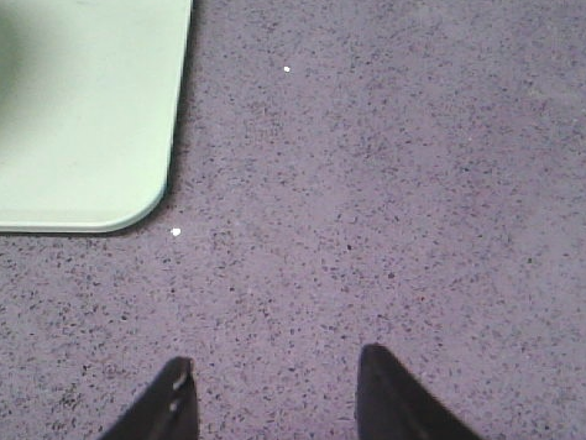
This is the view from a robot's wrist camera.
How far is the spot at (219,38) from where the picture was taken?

approximately 42.4 cm

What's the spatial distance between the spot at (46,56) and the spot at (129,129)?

approximately 9.2 cm

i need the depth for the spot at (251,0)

approximately 44.8 cm

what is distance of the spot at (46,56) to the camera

approximately 40.6 cm

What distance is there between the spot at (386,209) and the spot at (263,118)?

approximately 9.9 cm

